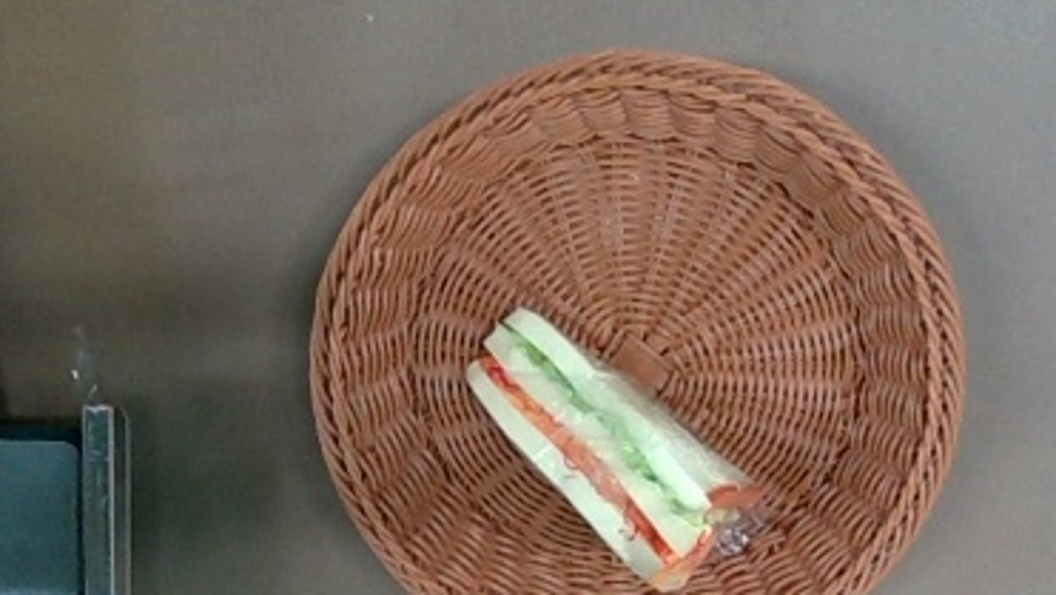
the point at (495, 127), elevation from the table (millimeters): 43
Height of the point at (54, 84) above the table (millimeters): 0
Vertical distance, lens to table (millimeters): 528
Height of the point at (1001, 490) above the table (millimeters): 0
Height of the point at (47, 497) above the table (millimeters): 71
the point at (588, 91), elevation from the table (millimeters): 42
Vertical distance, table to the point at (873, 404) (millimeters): 19
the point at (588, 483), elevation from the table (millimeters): 91
